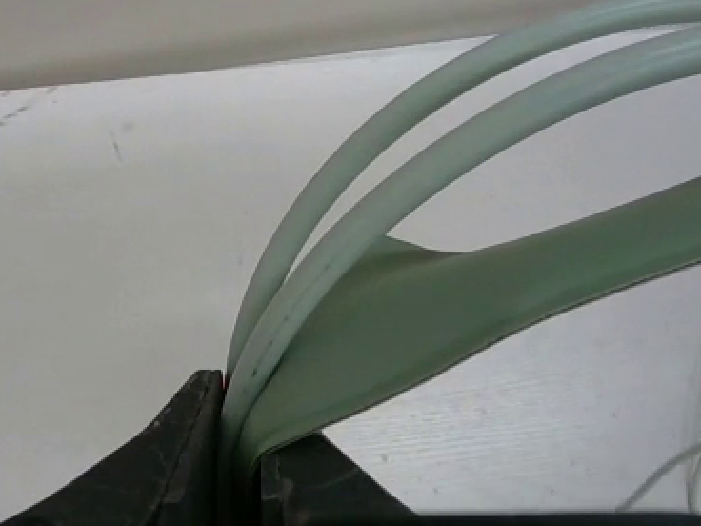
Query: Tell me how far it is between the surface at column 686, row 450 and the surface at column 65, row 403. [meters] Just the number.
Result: 0.442
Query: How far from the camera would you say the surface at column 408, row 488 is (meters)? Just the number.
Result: 0.507
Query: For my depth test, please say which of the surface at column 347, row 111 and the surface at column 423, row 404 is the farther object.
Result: surface at column 347, row 111
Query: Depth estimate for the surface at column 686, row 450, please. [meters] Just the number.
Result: 0.547
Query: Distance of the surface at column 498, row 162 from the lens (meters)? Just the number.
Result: 0.621
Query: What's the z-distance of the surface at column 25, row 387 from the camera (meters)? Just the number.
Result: 0.495
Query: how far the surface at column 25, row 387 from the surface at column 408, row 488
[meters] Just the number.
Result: 0.274
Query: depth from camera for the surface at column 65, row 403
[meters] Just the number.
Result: 0.495
